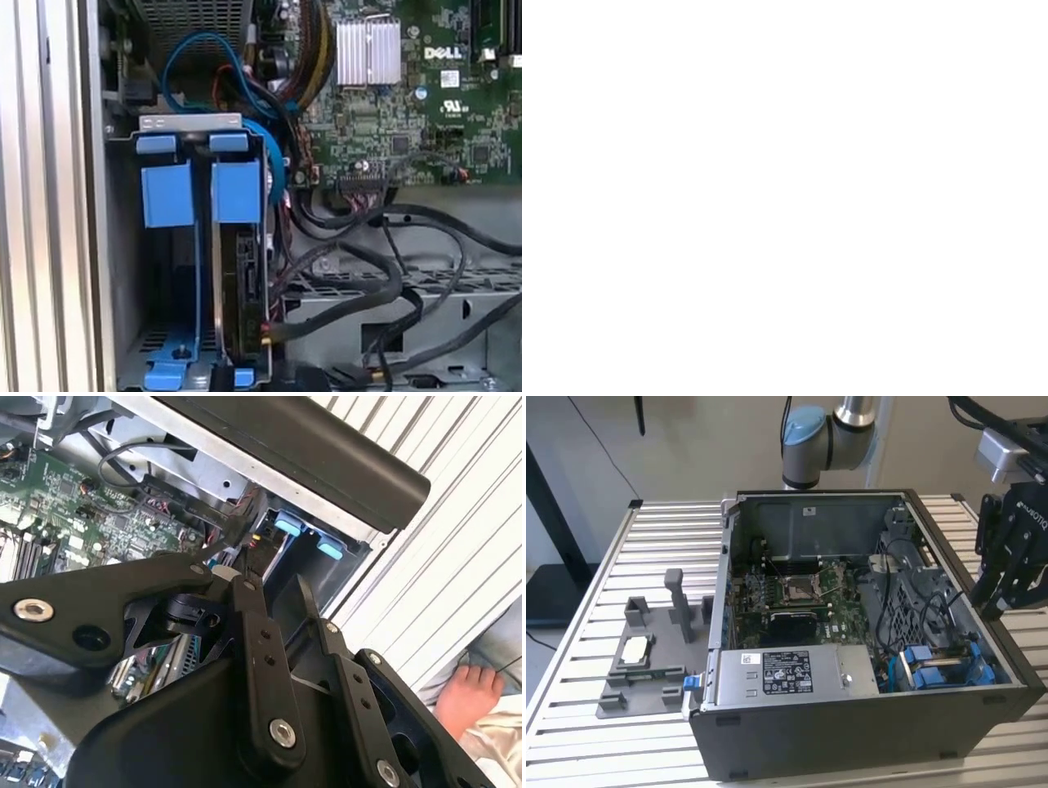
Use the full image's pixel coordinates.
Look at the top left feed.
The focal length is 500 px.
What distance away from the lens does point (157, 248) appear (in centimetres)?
34.4

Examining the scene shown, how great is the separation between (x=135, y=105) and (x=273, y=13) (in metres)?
0.153

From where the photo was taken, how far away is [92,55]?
0.644 ft

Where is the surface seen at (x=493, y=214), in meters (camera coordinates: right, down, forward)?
(0.172, 0.015, 0.378)

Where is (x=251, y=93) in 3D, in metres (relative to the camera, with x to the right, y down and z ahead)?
(-0.005, -0.056, 0.276)

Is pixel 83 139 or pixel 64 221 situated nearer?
pixel 83 139

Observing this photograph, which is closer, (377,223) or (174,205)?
(174,205)

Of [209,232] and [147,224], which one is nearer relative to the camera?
[147,224]

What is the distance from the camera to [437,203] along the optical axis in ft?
1.227

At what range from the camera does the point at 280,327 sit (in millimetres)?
221

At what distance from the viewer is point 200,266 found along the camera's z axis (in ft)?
0.794

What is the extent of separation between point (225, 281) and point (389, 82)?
0.202m

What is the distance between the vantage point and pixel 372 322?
0.279 meters

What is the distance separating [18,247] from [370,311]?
0.854 ft

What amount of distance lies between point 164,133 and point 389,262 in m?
0.212

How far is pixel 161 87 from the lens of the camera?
0.259 metres

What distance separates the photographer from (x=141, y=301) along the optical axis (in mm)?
290

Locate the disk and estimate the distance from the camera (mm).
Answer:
(234, 278), 222 mm
